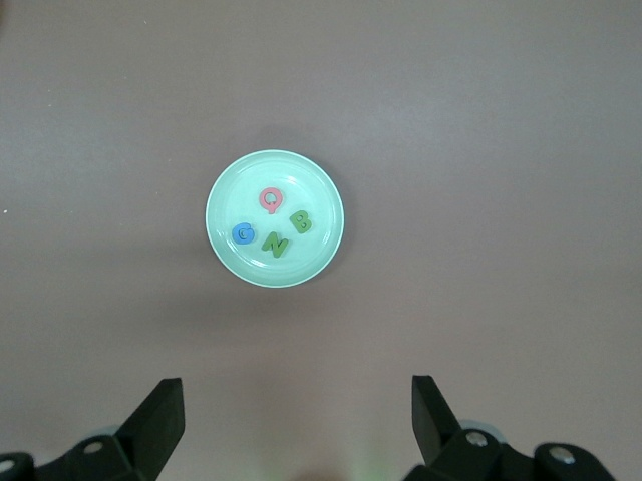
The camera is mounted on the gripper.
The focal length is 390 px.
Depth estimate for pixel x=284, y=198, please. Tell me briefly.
From the viewpoint of this photo, pixel x=284, y=198 is 57.3 cm away.

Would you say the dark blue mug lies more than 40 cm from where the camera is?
I can't spot any dark blue mug.

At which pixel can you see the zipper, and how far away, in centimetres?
The camera can't see the zipper from here.

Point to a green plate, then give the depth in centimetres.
x=236, y=195, 57.2 cm

